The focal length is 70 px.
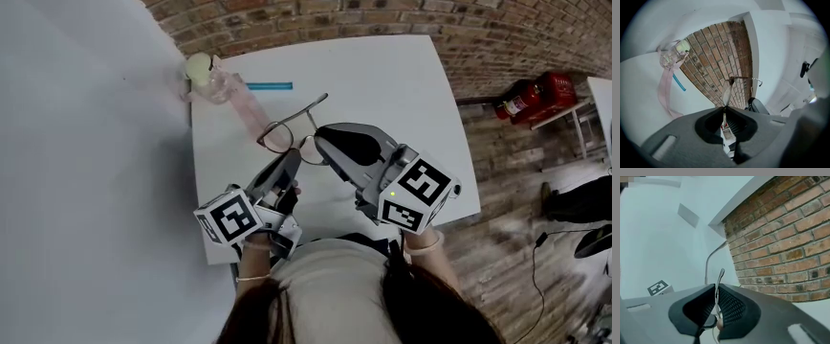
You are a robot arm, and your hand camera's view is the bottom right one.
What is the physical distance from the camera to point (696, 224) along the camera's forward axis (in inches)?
23.07

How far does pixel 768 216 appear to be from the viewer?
0.351 metres

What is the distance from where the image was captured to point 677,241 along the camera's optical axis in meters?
0.503

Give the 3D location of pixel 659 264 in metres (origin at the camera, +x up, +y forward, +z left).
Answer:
(-0.048, 0.419, 0.465)

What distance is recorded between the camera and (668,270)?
1.457ft

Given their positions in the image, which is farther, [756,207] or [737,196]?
[756,207]

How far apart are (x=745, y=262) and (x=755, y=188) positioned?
48.7 cm

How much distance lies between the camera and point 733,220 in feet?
1.779

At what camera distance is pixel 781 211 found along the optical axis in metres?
0.289

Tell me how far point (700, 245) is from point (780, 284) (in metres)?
0.636

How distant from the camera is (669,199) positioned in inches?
19.20

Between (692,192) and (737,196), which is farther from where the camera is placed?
(692,192)

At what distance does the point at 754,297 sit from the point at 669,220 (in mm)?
765

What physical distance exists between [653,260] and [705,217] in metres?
0.518

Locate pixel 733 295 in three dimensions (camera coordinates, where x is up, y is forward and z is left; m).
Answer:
(-0.040, 0.080, -0.009)

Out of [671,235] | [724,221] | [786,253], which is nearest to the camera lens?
[786,253]

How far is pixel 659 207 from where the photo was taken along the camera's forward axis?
433mm

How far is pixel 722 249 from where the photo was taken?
1.997 ft

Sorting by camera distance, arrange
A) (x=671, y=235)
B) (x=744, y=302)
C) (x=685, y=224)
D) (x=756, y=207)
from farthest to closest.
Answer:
(x=685, y=224), (x=671, y=235), (x=756, y=207), (x=744, y=302)

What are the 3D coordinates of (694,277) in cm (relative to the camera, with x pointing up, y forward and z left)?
(-13.7, 52.8, 22.5)

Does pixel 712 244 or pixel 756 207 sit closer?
pixel 756 207

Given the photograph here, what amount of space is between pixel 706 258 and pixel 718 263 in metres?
0.103

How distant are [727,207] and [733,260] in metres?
0.408
